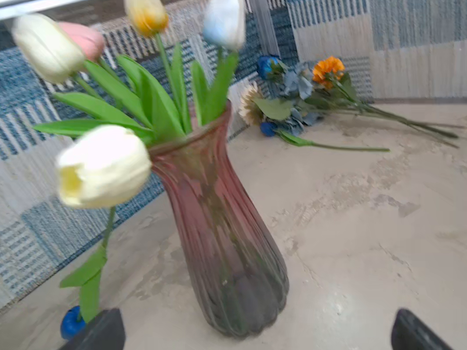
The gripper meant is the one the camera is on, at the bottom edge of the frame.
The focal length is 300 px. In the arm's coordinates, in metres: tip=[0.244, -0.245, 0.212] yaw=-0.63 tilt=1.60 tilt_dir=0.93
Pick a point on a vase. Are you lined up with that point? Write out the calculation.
Vase: pixel (222, 249)
Going straight down, the gripper lands: below the image
Gap right in the image: about -0.053 m
Gap up in the image: about 0.147 m
Image right, in the arm's axes = (cos(yaw), sin(yaw)) = (cos(-0.63), sin(-0.63)) = (0.808, -0.589)
Image up, in the arm's axes = (-sin(yaw), cos(yaw)) = (0.589, 0.808)
Move = gap right * image right + gap up * image up = -0.053 * (0.808, -0.589) + 0.147 * (0.589, 0.808) = (0.044, 0.150) m
Goal = tip + move = (0.244, -0.245) + (0.044, 0.150) = (0.288, -0.095) m
Distance to move = sqrt(0.044^2 + 0.150^2) = 0.156 m
Lined up (within 0.02 m)? 0.156 >= 0.02, so no
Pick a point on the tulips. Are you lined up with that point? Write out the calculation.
Tulips: pixel (102, 166)
Going straight down, the gripper lands: below the image
Gap right in the image: about -0.052 m
Gap up in the image: about 0.050 m
Image right, in the arm's axes = (cos(yaw), sin(yaw)) = (cos(-0.63), sin(-0.63)) = (0.808, -0.589)
Image up, in the arm's axes = (-sin(yaw), cos(yaw)) = (0.589, 0.808)
Move = gap right * image right + gap up * image up = -0.052 * (0.808, -0.589) + 0.050 * (0.589, 0.808) = (-0.013, 0.071) m
Goal = tip + move = (0.244, -0.245) + (-0.013, 0.071) = (0.231, -0.174) m
Distance to move = sqrt((-0.013)^2 + 0.071^2) = 0.072 m
Lined up (within 0.02 m)? 0.072 >= 0.02, so no
